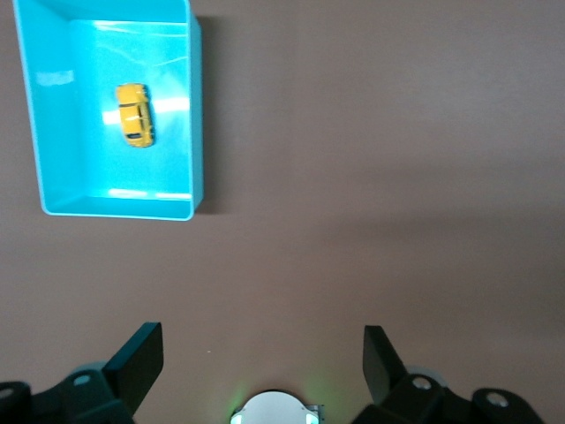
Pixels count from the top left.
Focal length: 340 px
Input: Which side should I shove the yellow beetle car from, right or left, so it slides out of the frame across the more distant side edge?
A: right
B: left
Output: B
Input: To push the yellow beetle car off the nearer of the photo's left and right edges, which side of it do I poke, left or right?
A: right
B: left
Output: A
Input: Which way should the turquoise bin at column 196, row 115 slide to reach the farther side edge of the photo, right or left?
A: left
B: right
Output: B
